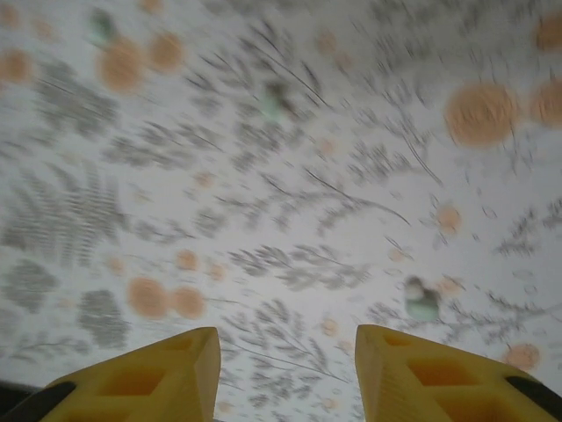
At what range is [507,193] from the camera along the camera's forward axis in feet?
0.693

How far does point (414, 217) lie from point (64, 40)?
1.000 ft

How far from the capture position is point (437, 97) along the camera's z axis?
211 millimetres

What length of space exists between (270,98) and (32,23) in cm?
21.6

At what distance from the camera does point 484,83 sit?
8.00 inches

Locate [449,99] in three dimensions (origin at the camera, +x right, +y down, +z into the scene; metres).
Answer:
(0.102, -0.068, 0.210)

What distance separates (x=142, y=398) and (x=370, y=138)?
0.668 feet

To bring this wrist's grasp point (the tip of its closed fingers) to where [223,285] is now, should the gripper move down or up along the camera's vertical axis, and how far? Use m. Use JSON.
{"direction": "down", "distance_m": 0.025}

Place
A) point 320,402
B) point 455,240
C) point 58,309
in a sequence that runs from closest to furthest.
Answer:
1. point 455,240
2. point 320,402
3. point 58,309

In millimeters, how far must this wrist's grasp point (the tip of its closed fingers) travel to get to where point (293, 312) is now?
179

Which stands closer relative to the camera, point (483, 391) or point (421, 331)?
point (483, 391)

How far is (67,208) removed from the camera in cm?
30.8

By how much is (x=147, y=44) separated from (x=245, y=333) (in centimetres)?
23.9

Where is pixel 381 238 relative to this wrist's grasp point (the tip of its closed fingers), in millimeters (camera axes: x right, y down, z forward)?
(67, -16, 144)

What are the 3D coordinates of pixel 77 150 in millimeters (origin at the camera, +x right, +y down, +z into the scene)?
(-177, -52, 292)

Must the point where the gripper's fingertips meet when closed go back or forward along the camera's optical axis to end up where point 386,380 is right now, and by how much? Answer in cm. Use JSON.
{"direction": "back", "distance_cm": 2.5}

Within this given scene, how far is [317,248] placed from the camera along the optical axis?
25.2cm

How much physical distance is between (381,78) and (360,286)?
0.466 feet

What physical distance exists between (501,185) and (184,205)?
22.4cm

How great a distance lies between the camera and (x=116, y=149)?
0.282 m

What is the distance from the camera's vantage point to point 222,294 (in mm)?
281

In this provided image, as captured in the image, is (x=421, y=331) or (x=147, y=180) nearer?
(x=421, y=331)

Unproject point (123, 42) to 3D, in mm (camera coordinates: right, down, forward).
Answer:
(-124, -129, 262)

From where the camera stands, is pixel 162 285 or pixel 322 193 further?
pixel 162 285

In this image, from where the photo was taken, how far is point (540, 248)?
21.2 centimetres

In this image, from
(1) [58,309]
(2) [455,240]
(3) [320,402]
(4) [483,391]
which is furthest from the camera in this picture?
(1) [58,309]

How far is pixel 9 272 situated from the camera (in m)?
0.345
